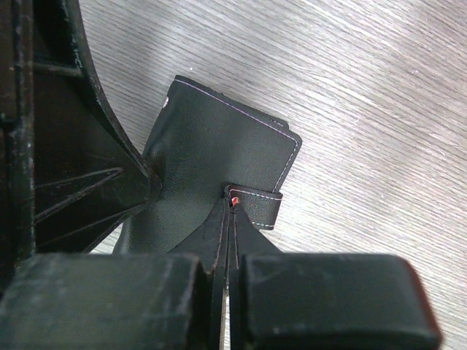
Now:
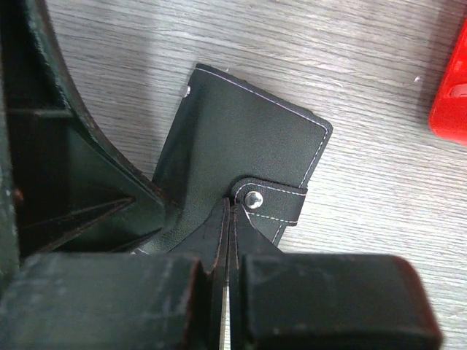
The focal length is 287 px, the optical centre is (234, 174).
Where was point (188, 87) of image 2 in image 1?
moved
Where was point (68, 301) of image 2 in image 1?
on the gripper
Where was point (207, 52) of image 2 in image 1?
[345, 101]
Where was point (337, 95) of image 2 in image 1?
[439, 162]
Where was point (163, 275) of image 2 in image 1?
on the gripper
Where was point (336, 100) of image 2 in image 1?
[437, 166]
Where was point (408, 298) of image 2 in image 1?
on the gripper
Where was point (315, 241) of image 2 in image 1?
hidden
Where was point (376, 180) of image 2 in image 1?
[452, 241]
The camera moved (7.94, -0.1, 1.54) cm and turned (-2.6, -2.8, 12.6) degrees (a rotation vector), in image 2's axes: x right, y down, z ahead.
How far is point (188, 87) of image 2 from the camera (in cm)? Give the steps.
Same point in image 1: it moved, so can't triangulate
Depth ~ 14.8 cm
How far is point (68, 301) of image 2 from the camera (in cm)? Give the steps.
Same point in image 1: it moves with the camera, so can't triangulate
Depth ~ 3.1 cm
